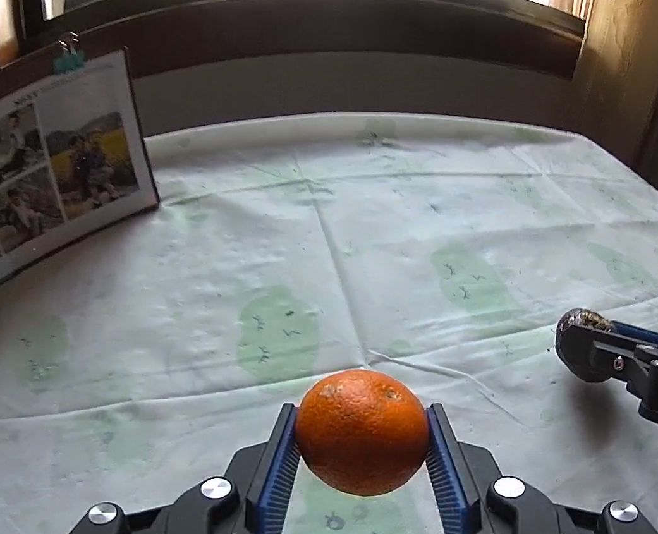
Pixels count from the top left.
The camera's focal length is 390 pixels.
Q1. Which is closer to the camera if you compare the counter located at (426, 233) and the orange located at (361, 431)?
A1. the orange

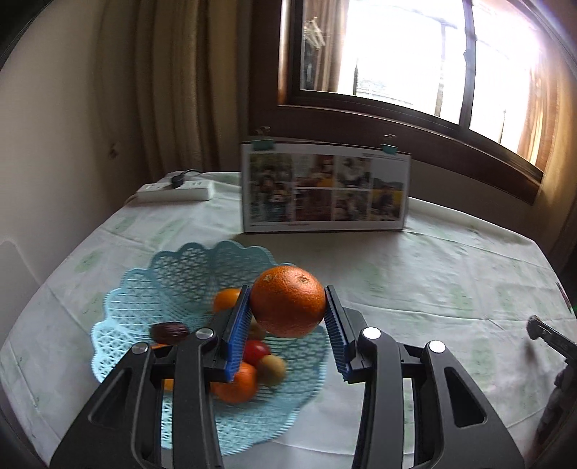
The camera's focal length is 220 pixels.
Q2. Which is closer to the camera if you compare the white power strip located at (174, 191) and the light blue lattice basket located at (173, 277)?
A2. the light blue lattice basket

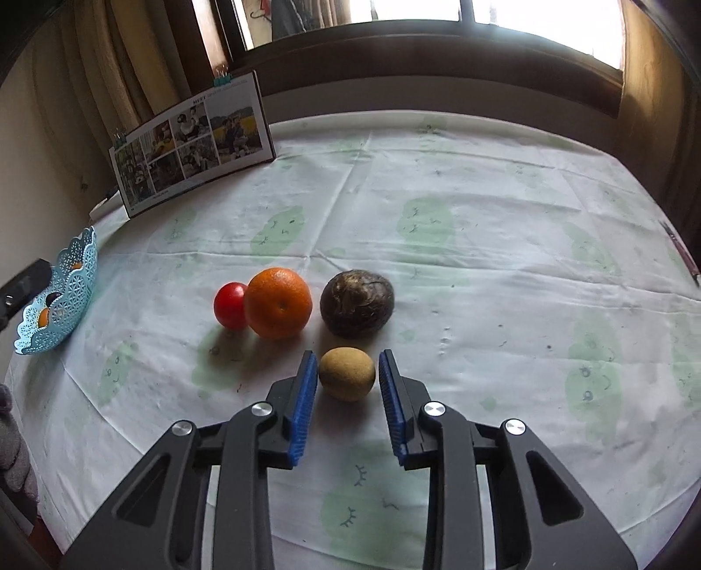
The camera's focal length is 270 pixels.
Q3. Which is closer to the camera if you compare the small tan fruit located at (346, 374) and the dark wrinkled fruit located at (356, 303)?
A3. the small tan fruit

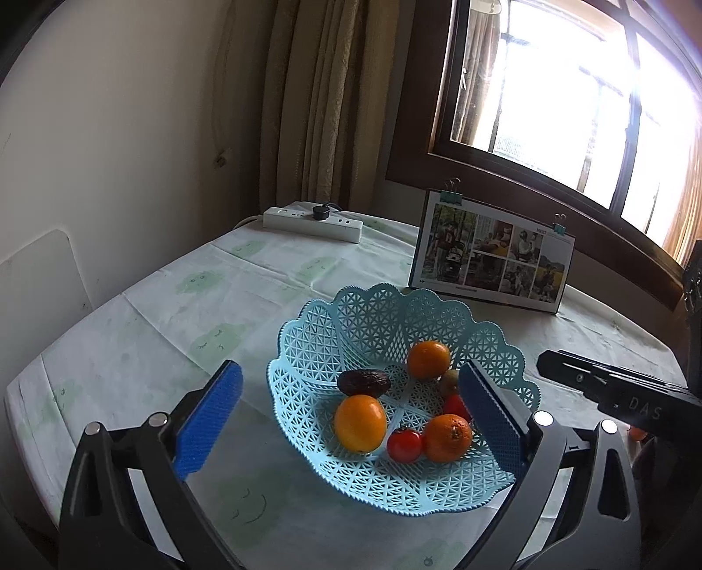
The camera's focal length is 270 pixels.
Q4. Which is closer to the camera if you compare the surface at (273, 176) and the surface at (331, 378)?
A4. the surface at (331, 378)

